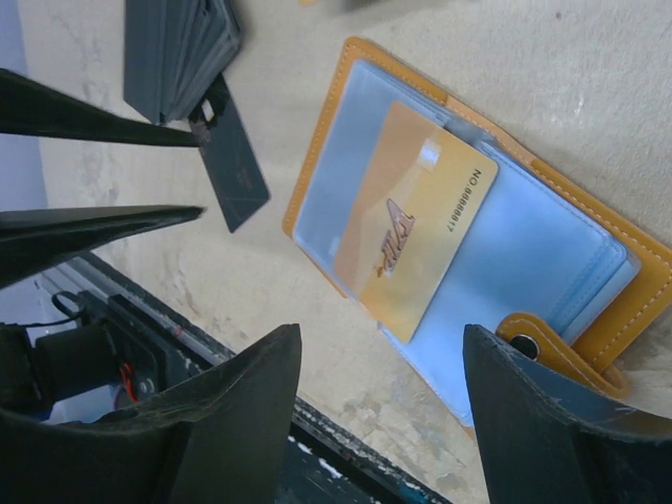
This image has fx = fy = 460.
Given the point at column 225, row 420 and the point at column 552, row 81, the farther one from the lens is the point at column 552, row 81.
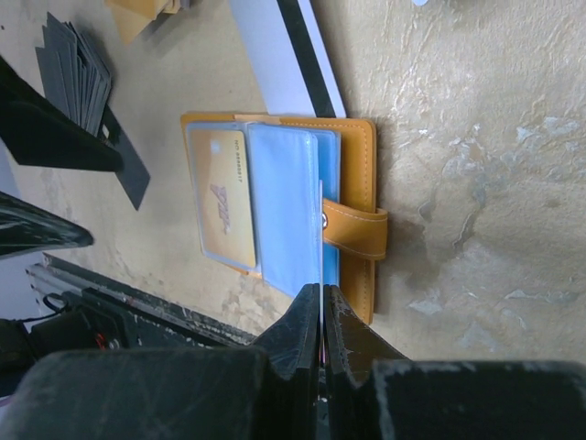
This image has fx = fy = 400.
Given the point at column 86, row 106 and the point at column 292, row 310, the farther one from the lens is the point at column 86, row 106.
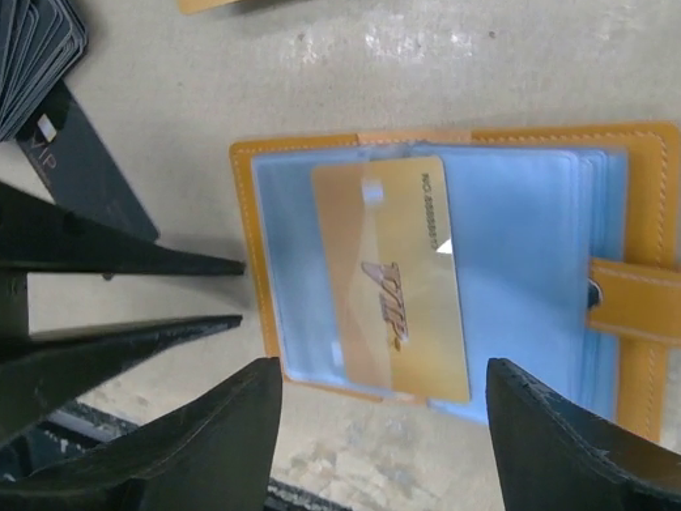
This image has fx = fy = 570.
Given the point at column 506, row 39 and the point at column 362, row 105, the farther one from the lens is the point at column 362, row 105.
